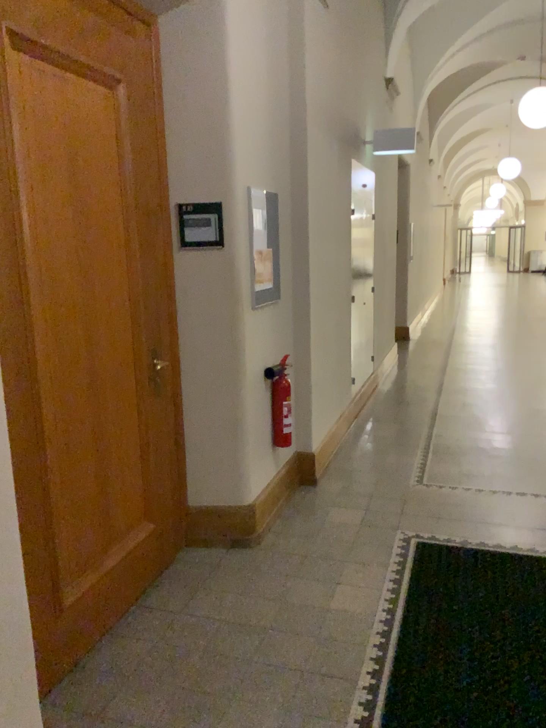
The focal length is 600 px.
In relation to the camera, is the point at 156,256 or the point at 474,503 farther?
the point at 474,503

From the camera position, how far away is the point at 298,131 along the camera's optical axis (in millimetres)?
3654

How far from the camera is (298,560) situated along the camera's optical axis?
2.94 metres

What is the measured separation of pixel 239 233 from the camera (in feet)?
9.50

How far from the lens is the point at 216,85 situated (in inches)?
109

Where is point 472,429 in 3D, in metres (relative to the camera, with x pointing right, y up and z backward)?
(1.62, -0.59, -4.88)

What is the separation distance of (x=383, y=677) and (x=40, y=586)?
4.05 feet

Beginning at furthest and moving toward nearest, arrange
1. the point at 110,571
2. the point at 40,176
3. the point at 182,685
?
the point at 110,571, the point at 182,685, the point at 40,176

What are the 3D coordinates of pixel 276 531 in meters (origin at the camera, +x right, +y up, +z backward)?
(0.02, -0.95, -3.26)

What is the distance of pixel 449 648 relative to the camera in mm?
2266

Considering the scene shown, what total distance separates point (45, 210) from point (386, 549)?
2.22m

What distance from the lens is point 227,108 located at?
9.11 ft

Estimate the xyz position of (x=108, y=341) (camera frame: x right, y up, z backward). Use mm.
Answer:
(-657, 59, -2414)

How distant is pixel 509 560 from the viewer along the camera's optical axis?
2.85 meters

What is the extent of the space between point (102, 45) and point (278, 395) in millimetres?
1901

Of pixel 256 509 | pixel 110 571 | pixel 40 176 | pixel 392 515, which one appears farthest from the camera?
pixel 392 515

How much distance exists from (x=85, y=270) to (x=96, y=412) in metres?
0.55

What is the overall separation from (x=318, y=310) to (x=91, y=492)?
2096 millimetres

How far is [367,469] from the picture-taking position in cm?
413

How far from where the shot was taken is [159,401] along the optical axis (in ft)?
9.18

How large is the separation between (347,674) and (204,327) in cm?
163

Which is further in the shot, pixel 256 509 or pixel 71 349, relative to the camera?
pixel 256 509

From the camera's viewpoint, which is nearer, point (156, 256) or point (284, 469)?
point (156, 256)
